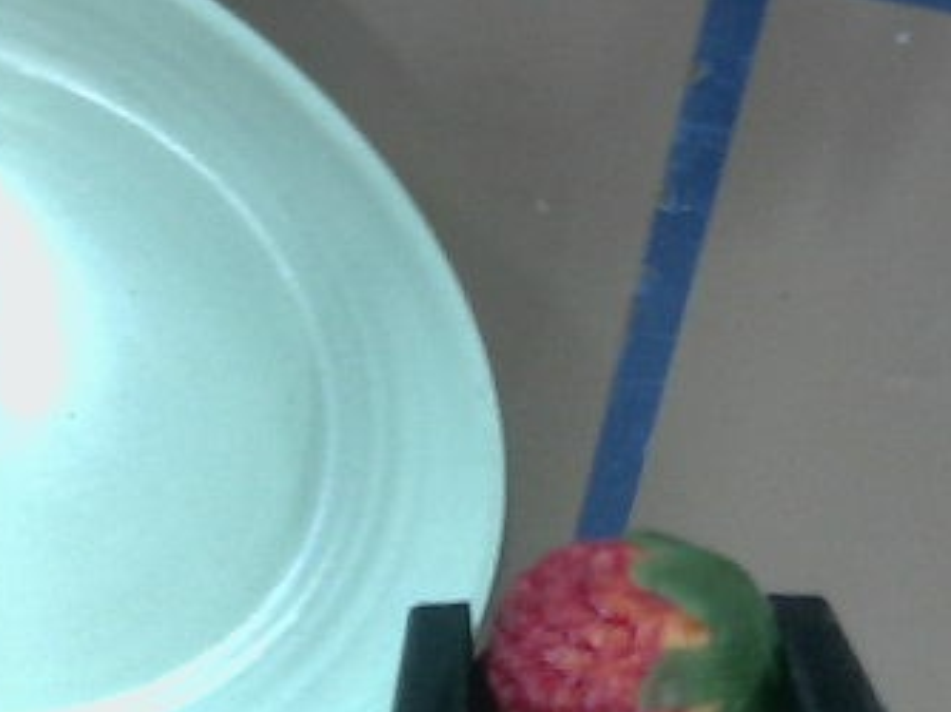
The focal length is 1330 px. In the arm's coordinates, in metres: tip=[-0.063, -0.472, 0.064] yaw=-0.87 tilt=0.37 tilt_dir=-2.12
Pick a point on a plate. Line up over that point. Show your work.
Plate: at (44, 385)
Spot straight below the gripper: (551, 374)
Gap right in the image ≈ -0.078 m
Gap up in the image ≈ 0.008 m
Image right, in the arm's axes = (cos(yaw), sin(yaw)) = (cos(-0.87), sin(-0.87)) = (0.645, -0.764)
Image up, in the arm's axes = (-sin(yaw), cos(yaw)) = (0.764, 0.645)
Move = gap right × image right + gap up × image up = -0.078 × (0.645, -0.764) + 0.008 × (0.764, 0.645) = (-0.044, 0.065) m
Goal = tip + move = (-0.063, -0.472) + (-0.044, 0.065) = (-0.107, -0.407) m
Length of the move = √((-0.044)² + 0.065²) = 0.078 m
Lined up already (within 0.02 m)? 0.078 ≥ 0.02, so no
